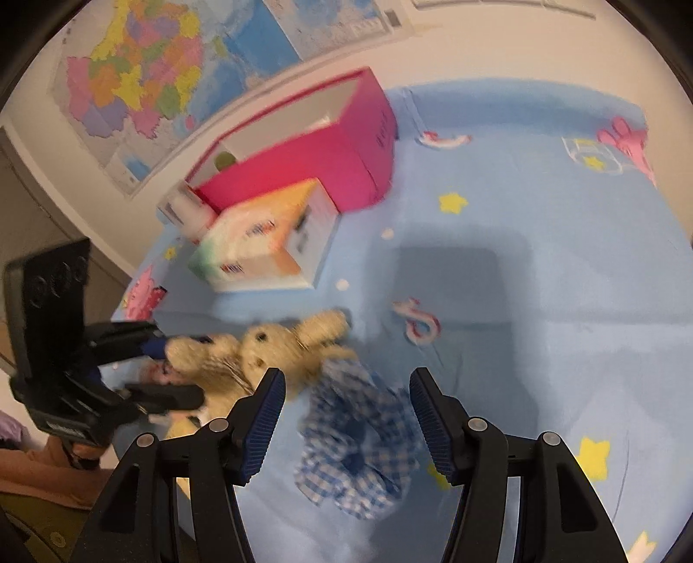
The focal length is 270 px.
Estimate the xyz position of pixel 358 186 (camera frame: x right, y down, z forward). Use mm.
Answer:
(9, -103, 215)

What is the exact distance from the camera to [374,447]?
0.10m

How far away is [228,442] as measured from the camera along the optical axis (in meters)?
0.07

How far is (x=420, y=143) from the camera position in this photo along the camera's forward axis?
0.874 feet

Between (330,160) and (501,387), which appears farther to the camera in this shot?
(330,160)

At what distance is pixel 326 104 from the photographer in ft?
0.93

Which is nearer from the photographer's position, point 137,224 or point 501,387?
point 501,387

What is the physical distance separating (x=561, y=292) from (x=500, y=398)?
0.07 metres

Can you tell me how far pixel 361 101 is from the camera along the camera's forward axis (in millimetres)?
193

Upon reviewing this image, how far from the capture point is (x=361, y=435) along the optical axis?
4.59 inches

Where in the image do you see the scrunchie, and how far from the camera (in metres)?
(360,438), 0.117 metres

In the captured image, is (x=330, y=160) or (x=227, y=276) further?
(x=227, y=276)

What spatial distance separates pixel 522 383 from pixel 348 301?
0.407 ft

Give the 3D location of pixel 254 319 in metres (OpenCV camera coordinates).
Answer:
(-0.080, 0.013, 0.219)

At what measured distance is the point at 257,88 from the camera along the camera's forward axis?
302 mm

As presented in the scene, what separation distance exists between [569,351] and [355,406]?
11.8 centimetres

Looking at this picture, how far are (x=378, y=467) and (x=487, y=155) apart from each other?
0.926ft

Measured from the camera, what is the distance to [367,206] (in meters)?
0.24
